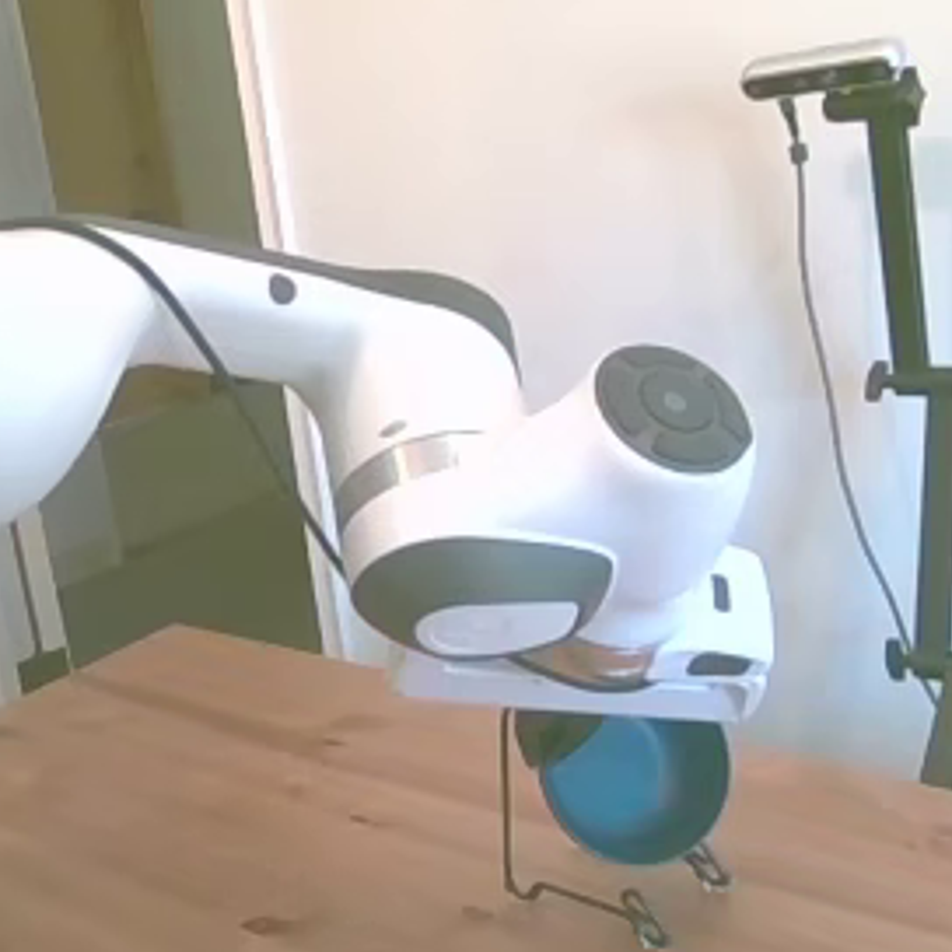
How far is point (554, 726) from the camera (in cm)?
77.9
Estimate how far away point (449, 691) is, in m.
0.738
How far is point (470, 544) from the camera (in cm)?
55.4
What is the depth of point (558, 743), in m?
0.797
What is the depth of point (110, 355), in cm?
48.4
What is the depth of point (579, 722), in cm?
77.4
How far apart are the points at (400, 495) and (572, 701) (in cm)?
22.6
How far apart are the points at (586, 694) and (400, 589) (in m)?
0.210
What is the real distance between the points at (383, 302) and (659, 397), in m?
0.135
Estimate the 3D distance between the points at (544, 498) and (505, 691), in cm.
20.8
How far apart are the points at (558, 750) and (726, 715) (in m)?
0.109
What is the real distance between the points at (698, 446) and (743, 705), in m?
0.232
